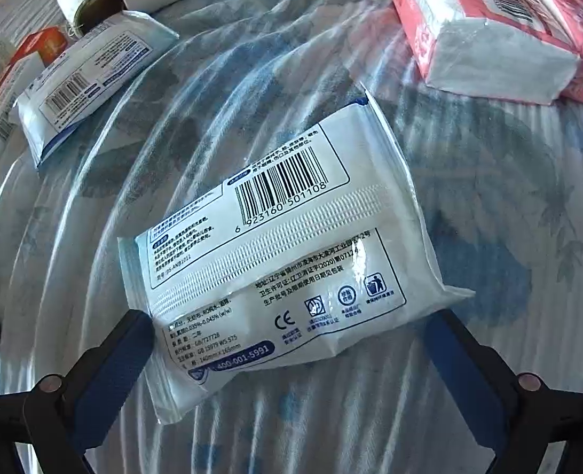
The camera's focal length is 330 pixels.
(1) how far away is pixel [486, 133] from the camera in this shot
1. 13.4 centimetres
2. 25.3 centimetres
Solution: 1. 13.4 centimetres
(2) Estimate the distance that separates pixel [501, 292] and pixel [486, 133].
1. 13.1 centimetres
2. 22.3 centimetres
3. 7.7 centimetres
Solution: 3. 7.7 centimetres
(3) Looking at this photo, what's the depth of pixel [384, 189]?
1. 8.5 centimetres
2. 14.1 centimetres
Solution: 1. 8.5 centimetres
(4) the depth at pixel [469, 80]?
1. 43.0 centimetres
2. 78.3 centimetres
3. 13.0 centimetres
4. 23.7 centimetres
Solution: 3. 13.0 centimetres
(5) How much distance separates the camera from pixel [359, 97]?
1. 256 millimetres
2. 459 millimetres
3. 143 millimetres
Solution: 3. 143 millimetres
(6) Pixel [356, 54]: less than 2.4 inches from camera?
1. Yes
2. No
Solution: 2. No
